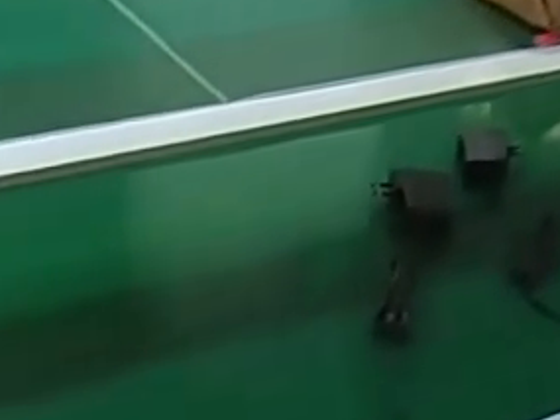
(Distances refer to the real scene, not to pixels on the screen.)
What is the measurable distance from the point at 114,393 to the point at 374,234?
236mm

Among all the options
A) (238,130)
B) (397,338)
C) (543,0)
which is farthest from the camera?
(543,0)

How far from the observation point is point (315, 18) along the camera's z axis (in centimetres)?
151.4

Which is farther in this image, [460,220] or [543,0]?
[543,0]

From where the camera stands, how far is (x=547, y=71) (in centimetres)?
113.9

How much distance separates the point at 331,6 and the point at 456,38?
0.702 ft

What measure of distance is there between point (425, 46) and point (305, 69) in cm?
18.2

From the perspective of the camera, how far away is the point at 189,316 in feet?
2.928

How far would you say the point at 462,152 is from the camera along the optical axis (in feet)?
3.236

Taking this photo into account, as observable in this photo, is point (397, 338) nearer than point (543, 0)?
Yes

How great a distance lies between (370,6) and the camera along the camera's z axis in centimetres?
145.6

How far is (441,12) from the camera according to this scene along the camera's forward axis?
1377 mm

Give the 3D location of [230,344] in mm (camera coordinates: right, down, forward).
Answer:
(-36, 99, 859)

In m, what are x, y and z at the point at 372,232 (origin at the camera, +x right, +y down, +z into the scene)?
(0.074, 0.018, 0.932)

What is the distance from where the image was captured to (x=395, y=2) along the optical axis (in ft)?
4.690

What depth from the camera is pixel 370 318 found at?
0.797m

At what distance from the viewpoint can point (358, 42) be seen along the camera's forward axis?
1462 millimetres

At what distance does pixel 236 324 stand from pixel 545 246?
242 mm

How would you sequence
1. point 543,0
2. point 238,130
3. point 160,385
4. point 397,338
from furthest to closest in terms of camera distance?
1. point 543,0
2. point 238,130
3. point 160,385
4. point 397,338

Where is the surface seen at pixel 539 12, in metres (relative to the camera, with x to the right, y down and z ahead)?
(0.280, -0.213, 1.251)

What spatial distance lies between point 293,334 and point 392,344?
8.3cm

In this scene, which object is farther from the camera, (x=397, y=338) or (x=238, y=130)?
(x=238, y=130)

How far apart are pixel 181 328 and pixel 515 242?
0.877 ft
